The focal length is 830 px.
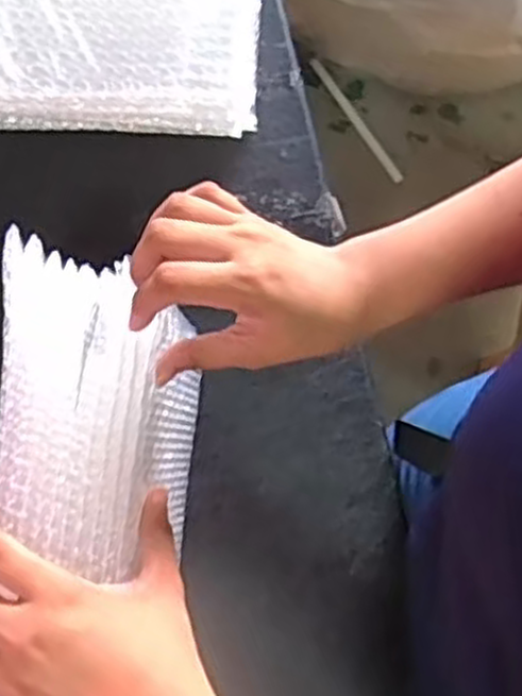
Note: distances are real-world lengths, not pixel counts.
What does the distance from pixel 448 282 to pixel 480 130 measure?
3.617 ft

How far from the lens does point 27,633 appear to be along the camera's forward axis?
0.368 meters

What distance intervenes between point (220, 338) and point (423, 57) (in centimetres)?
97.3

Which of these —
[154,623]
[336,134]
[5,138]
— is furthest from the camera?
[336,134]

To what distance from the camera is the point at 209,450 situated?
597 millimetres

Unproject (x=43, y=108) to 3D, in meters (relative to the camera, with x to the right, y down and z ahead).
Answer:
(-0.152, -0.168, 0.555)

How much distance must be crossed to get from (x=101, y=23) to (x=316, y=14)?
0.735 metres

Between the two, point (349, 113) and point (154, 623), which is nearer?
point (154, 623)

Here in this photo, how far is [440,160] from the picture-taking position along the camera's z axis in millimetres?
1445

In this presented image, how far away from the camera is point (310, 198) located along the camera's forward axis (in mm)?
632

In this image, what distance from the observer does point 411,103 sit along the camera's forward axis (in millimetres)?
1441

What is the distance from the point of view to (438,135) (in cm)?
145.6

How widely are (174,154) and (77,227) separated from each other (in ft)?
0.307

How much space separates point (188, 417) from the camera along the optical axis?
59.5cm

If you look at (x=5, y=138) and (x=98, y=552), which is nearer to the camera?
(x=98, y=552)

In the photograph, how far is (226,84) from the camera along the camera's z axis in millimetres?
544

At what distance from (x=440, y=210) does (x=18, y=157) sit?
32.8 centimetres

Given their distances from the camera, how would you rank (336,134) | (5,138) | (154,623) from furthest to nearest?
1. (336,134)
2. (5,138)
3. (154,623)

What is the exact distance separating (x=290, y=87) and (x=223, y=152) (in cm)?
7.6

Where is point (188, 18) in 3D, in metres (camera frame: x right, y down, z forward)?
(-0.048, -0.222, 0.541)

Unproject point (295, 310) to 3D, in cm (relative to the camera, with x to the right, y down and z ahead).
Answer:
(1.5, -1.9, 40.2)

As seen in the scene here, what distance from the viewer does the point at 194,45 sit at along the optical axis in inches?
21.30
